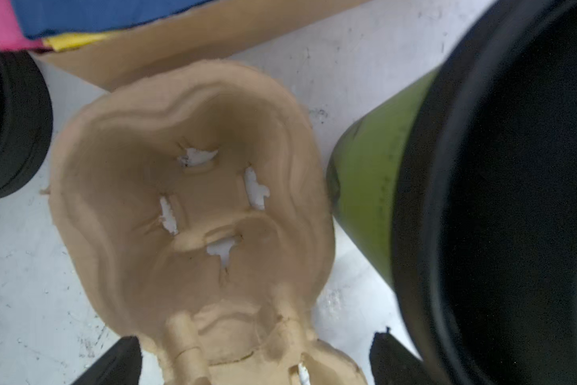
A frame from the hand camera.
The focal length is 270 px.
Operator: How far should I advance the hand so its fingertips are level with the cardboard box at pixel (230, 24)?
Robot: 6.2 cm
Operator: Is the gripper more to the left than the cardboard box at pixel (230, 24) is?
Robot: No
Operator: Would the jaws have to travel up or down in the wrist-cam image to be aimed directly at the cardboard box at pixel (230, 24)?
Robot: Up
